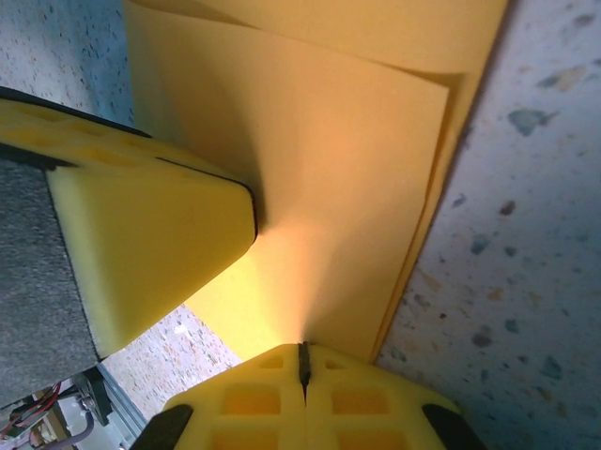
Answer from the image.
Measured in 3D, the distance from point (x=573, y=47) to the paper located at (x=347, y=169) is 0.035 metres.
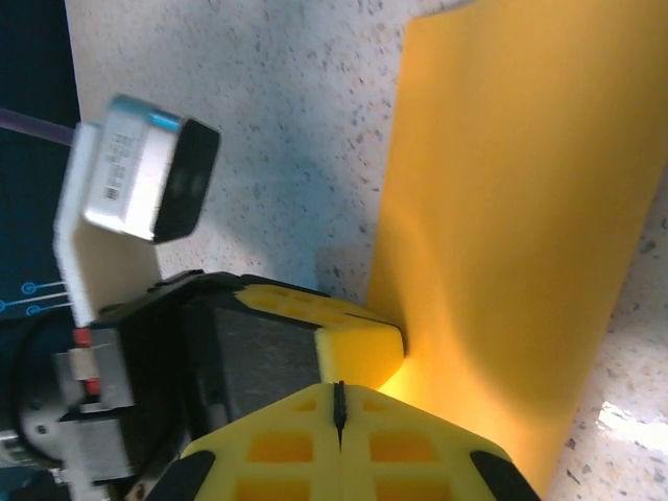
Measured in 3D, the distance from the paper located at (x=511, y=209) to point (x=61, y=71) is 0.628 metres.
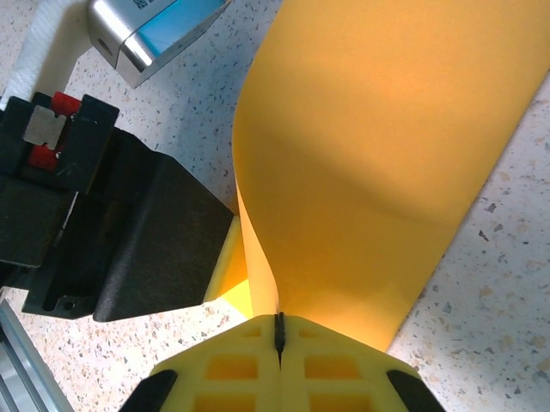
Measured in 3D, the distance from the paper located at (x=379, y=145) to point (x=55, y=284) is 0.125 metres.
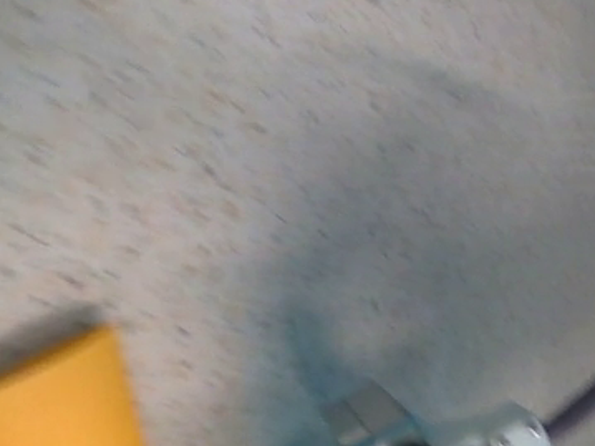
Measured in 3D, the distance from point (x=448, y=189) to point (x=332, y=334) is 0.116 metres.
